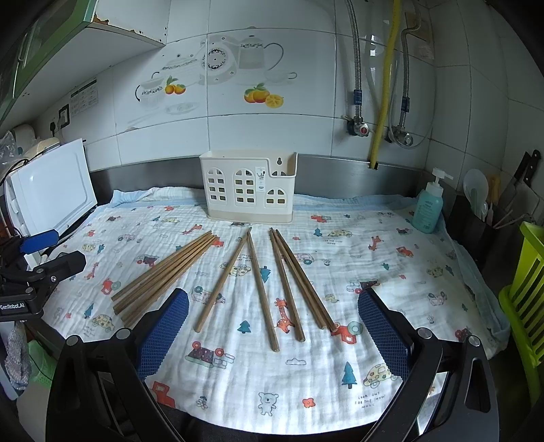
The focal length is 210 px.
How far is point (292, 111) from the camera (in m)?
0.470
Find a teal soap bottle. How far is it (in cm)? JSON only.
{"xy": [429, 203], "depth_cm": 39.2}
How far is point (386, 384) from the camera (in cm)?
16.1
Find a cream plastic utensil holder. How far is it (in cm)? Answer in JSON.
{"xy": [246, 187], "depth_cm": 40.7}
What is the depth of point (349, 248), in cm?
37.5
